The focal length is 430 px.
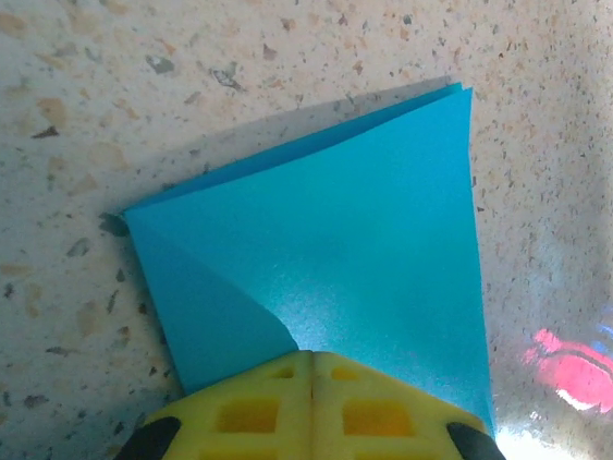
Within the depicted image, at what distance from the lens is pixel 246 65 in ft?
0.250

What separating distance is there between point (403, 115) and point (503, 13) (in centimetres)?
5.9

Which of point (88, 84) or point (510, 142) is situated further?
point (510, 142)

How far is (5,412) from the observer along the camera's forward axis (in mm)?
60

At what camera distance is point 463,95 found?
0.118 meters

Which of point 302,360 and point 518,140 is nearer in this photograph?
point 302,360

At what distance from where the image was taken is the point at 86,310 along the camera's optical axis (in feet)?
0.213

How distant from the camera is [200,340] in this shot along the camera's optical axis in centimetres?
7.6

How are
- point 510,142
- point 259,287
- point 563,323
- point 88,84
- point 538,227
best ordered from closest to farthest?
point 88,84 → point 259,287 → point 510,142 → point 538,227 → point 563,323

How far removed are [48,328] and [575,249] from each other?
20.7 centimetres

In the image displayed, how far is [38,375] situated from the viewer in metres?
0.062

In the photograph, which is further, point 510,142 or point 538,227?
point 538,227

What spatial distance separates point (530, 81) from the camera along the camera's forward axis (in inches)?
5.70

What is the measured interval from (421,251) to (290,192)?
4.8cm

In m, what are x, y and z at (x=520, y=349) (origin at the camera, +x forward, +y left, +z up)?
(0.168, -0.085, -0.047)

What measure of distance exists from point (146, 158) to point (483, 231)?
0.361ft

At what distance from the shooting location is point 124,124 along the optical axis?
6.5 cm

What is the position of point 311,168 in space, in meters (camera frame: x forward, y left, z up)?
(0.087, -0.001, 0.013)

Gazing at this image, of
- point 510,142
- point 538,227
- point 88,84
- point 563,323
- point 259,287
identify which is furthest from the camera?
point 563,323

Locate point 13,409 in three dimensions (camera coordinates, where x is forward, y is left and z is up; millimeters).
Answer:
(61, 42, -26)

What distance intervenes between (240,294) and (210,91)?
0.037 m

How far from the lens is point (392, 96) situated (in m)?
0.102

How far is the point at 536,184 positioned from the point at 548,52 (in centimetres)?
4.8
